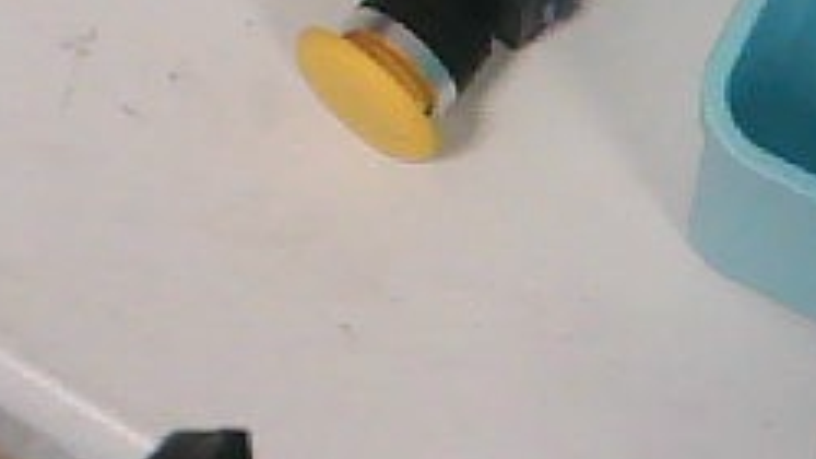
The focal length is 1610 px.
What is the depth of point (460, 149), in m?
0.36
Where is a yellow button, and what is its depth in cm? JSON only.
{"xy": [355, 73], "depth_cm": 33.6}
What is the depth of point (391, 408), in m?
0.35
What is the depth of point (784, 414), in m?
0.35
